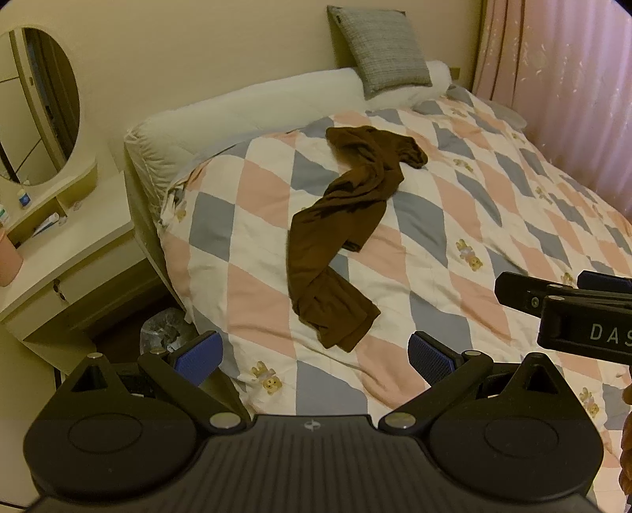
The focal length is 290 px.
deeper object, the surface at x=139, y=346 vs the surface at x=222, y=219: the surface at x=139, y=346
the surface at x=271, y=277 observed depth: 22.6 inches
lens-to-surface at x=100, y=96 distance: 24.4 inches
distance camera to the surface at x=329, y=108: 36.5 inches
